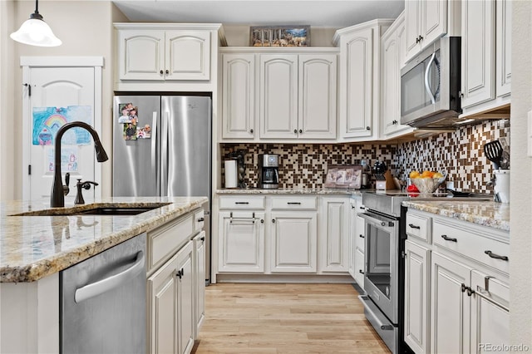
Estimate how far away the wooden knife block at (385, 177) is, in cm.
359.2
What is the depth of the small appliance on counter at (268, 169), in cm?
403.1
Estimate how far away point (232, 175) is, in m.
3.926
